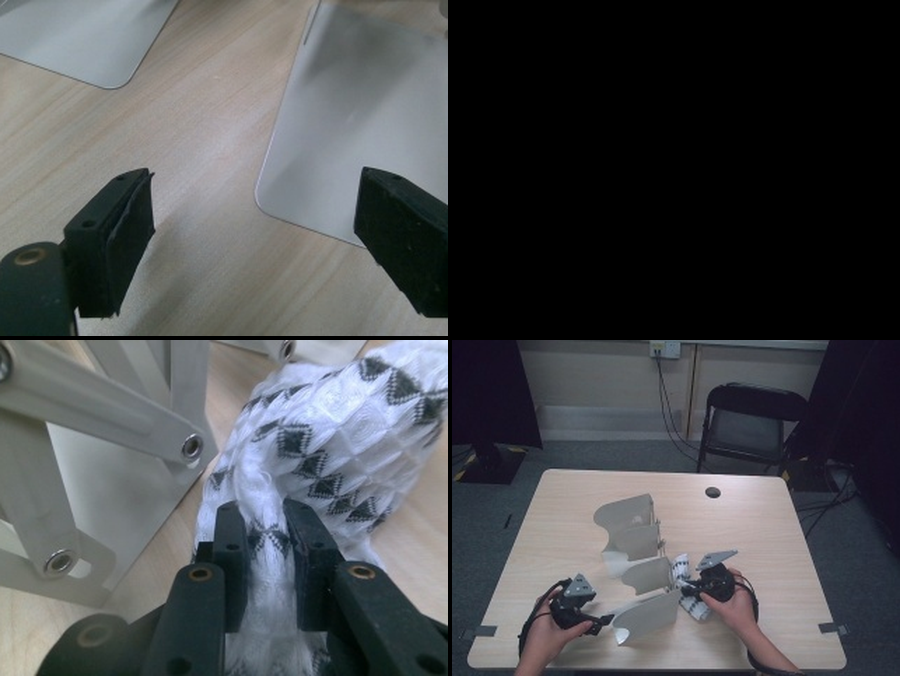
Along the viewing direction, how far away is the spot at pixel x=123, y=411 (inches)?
approx. 3.0 inches

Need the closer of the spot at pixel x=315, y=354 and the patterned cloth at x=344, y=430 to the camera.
the patterned cloth at x=344, y=430

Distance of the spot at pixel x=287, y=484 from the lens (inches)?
approx. 3.7 inches

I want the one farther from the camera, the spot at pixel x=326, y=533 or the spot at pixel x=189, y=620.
the spot at pixel x=326, y=533

